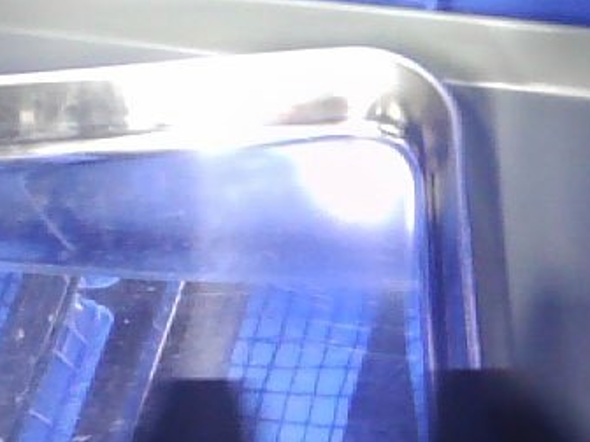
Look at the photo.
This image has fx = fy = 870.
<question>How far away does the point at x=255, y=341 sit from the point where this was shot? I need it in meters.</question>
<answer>roughly 0.241 m</answer>
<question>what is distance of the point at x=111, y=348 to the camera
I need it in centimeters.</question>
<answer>roughly 24.9 cm</answer>
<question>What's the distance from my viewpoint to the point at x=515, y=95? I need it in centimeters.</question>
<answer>roughly 23.7 cm</answer>
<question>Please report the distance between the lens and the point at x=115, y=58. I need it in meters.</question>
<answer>roughly 0.265 m</answer>
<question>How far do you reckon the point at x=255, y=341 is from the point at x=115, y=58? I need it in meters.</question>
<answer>roughly 0.097 m</answer>
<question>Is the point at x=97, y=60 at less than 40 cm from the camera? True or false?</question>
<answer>true</answer>
